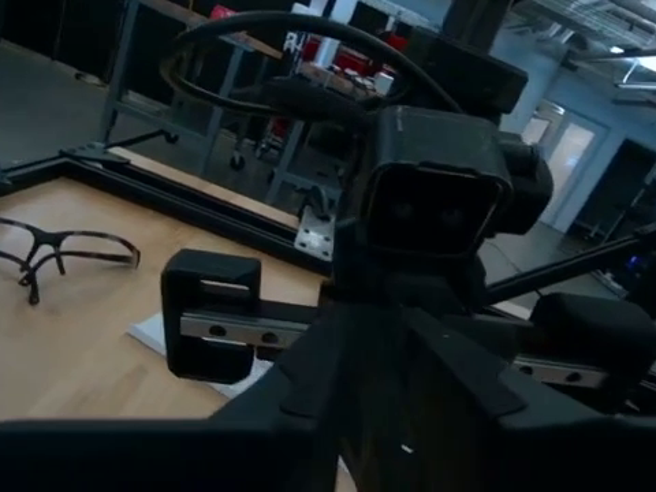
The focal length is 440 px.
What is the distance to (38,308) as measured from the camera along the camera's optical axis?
31.2 cm

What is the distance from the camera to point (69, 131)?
2864 millimetres

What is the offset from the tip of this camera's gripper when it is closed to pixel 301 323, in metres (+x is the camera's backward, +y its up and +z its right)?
(-0.061, -0.010, -0.022)

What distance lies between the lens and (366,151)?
16.6cm

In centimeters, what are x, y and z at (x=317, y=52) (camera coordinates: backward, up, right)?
(-249.9, 109.0, -5.7)

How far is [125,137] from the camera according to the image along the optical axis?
310.1cm

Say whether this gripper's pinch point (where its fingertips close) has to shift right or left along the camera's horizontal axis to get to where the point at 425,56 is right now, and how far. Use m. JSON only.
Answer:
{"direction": "right", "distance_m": 0.033}

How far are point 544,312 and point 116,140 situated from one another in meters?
3.273

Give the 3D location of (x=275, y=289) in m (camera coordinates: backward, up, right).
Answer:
(-0.473, -0.046, -0.056)

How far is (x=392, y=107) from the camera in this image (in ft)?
0.531

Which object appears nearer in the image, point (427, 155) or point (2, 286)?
point (427, 155)

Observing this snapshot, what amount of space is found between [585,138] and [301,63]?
146.24 inches

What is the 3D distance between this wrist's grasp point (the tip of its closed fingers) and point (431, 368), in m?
0.027

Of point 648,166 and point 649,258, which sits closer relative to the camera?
point 649,258

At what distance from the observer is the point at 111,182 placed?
52.6 centimetres

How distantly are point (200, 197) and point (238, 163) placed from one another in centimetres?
297.4

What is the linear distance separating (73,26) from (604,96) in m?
5.279

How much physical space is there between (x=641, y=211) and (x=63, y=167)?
558.0 cm

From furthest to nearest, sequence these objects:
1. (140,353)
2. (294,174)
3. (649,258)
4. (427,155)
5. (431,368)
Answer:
(294,174)
(649,258)
(140,353)
(427,155)
(431,368)

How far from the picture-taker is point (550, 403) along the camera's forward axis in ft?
0.200

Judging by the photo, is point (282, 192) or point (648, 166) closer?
point (282, 192)

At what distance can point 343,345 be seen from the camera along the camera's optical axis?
0.086 meters

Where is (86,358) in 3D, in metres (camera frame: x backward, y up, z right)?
(-0.288, -0.073, -0.156)

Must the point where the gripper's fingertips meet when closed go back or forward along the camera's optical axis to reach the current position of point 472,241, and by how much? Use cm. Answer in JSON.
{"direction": "forward", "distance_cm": 5.9}

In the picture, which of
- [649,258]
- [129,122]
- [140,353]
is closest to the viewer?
[140,353]

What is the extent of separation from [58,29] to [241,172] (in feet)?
7.517

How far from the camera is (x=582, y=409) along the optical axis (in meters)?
0.059
